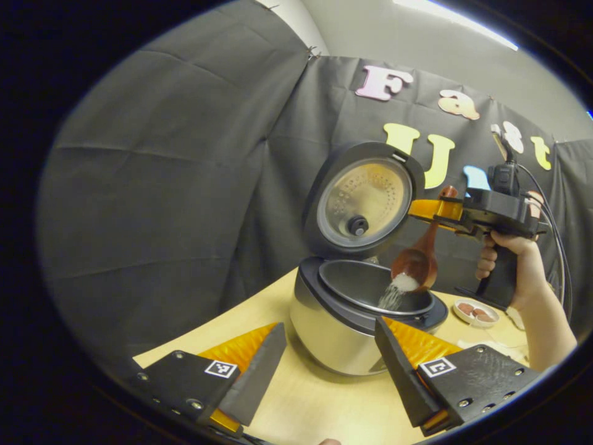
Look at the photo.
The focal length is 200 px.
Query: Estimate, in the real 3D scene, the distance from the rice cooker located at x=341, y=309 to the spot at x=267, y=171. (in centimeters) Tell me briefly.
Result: Roughly 79.9 centimetres.
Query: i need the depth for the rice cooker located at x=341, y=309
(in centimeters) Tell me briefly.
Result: Approximately 22.1 centimetres.
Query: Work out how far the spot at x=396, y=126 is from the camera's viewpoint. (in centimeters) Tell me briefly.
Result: Its depth is about 74.4 centimetres.
